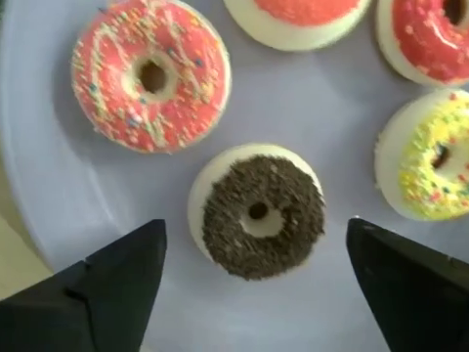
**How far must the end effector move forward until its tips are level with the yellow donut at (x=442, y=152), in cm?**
Estimated 1.8 centimetres.

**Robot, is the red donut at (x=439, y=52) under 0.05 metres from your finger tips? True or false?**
false

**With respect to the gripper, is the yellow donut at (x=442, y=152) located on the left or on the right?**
For the yellow donut at (x=442, y=152), it's right.

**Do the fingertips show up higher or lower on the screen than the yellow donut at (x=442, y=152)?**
The fingertips are lower in the camera image.

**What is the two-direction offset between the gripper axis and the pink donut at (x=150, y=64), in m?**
The gripper should go 0.037 metres left and 0.054 metres up.

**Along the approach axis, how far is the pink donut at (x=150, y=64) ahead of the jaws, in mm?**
Roughly 17 millimetres.

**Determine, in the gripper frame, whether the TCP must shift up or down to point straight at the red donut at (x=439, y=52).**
In gripper coordinates, pointing straight at the red donut at (x=439, y=52) requires the gripper to move up.

